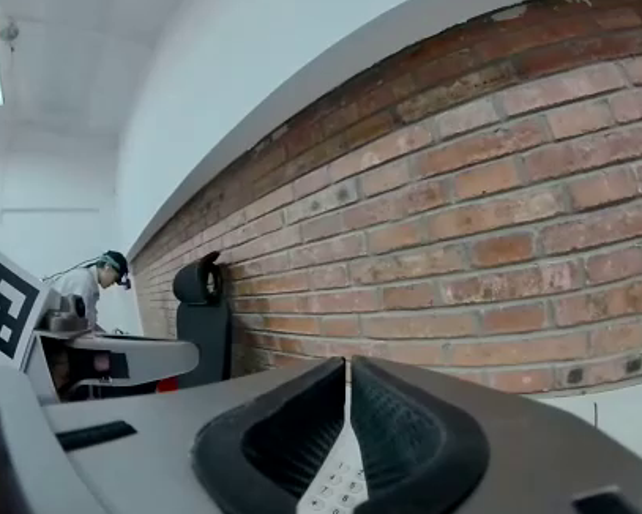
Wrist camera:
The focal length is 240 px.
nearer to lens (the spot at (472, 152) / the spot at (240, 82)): spot at (472, 152)
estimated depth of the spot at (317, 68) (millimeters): 382
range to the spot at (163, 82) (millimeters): 1023
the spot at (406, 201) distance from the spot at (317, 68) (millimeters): 312
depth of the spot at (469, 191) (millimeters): 343
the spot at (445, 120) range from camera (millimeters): 350
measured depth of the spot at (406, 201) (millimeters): 419
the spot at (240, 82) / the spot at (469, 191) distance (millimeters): 588
